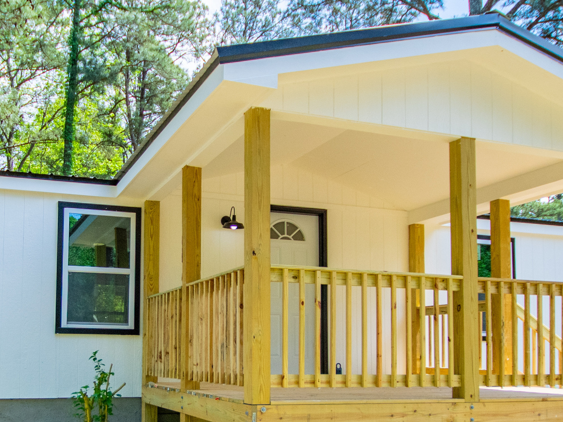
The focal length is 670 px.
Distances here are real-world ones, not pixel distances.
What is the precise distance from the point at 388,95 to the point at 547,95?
1.61 m

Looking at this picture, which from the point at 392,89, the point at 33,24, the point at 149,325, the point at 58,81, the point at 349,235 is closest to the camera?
the point at 392,89

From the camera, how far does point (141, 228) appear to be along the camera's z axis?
24.5 feet

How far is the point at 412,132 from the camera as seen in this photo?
5632 mm

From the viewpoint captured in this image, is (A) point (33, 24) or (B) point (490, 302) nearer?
(B) point (490, 302)

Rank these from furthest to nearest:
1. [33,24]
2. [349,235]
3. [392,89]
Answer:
1. [33,24]
2. [349,235]
3. [392,89]

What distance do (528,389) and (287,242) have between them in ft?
9.97

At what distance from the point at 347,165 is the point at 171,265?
2273 millimetres

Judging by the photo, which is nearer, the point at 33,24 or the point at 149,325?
the point at 149,325

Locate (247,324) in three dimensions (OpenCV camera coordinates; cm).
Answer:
(-25, 80, 458)

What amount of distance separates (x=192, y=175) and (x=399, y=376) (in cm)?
266

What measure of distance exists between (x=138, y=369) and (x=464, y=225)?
12.2 feet

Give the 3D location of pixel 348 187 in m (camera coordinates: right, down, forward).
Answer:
(0.75, -0.23, 8.53)

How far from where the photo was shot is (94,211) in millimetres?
7330

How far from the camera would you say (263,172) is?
190 inches

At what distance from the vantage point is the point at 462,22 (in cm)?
565

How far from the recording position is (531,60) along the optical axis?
5967mm

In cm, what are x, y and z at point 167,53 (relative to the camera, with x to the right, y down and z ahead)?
(-306, -393, 1777)

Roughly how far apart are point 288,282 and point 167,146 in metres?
1.87

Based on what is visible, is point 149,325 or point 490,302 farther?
point 149,325

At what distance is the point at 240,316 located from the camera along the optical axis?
15.9ft

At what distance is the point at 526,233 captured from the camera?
1015 cm

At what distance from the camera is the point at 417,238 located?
8.93 m
